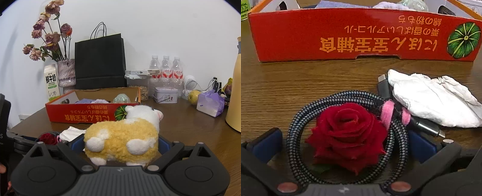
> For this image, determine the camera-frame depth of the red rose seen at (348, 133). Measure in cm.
11.9 centimeters.
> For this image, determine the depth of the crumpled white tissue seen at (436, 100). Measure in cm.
15.9 centimeters.
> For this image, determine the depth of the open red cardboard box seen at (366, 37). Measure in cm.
22.5 centimeters.
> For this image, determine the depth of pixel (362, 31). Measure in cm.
21.8 centimeters.
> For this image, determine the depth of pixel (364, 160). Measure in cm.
12.2 centimeters.
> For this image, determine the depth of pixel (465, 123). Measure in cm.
15.9 centimeters.
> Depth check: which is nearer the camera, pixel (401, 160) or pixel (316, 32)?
Pixel (401, 160).
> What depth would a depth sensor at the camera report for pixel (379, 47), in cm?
23.7 centimeters.
